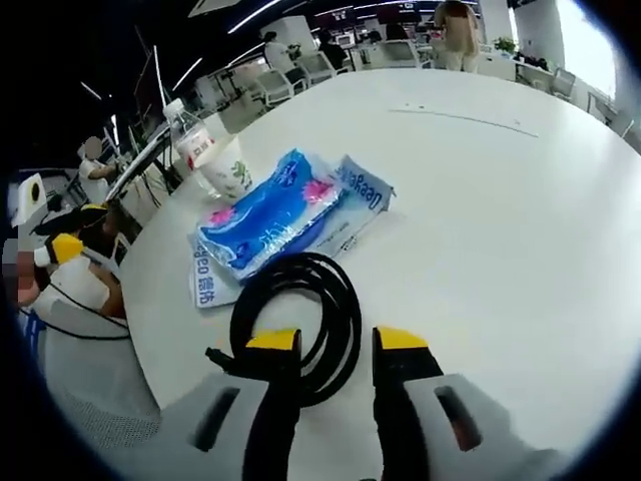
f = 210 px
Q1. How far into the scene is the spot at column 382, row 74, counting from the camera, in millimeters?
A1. 631

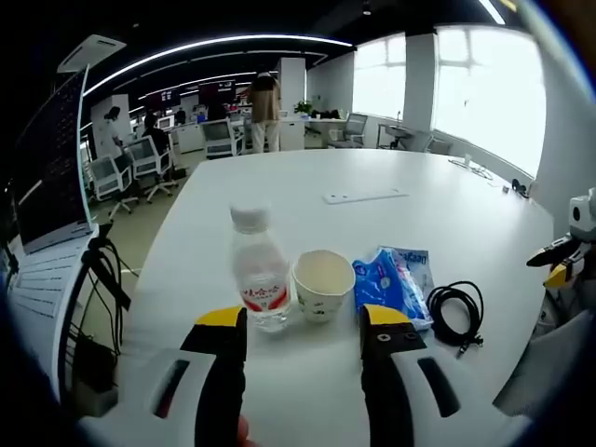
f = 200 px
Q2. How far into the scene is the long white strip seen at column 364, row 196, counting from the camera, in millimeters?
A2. 542

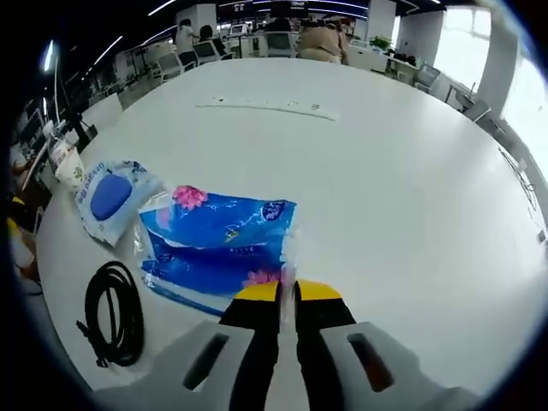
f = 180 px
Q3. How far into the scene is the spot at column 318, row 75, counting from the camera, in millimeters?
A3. 452

